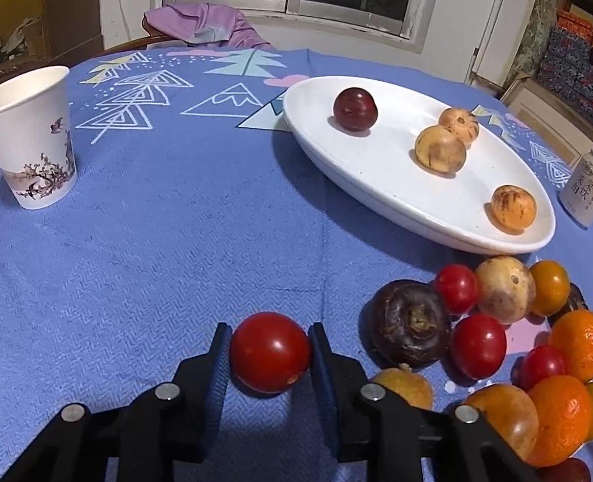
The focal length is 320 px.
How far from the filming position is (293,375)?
0.106 meters

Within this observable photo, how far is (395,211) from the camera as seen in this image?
0.161 meters

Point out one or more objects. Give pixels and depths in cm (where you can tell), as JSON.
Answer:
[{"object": "oval white ceramic plate", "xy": [381, 185]}, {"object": "blue woven tablecloth", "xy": [110, 267], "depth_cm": 14.4}, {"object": "round glossy red tomato", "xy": [270, 352], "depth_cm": 10.3}]

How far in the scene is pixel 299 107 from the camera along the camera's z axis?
24.7 cm

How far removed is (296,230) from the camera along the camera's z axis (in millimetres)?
184

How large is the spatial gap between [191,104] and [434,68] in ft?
4.569

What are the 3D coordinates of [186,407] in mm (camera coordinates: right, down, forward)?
(-27, 42, 67)

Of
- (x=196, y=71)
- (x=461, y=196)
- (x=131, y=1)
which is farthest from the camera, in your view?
(x=131, y=1)

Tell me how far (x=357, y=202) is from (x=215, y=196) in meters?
0.095

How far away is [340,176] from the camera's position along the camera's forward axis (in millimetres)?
177

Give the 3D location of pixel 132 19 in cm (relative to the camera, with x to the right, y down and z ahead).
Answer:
(-65.2, -94.3, 93.3)

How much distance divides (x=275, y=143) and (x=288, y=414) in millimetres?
202

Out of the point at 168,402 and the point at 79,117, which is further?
the point at 79,117

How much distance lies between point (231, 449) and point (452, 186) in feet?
0.813

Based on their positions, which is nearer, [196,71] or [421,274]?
[421,274]

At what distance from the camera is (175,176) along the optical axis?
203mm

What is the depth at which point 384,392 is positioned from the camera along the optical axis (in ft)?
0.251

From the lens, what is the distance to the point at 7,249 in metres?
0.133
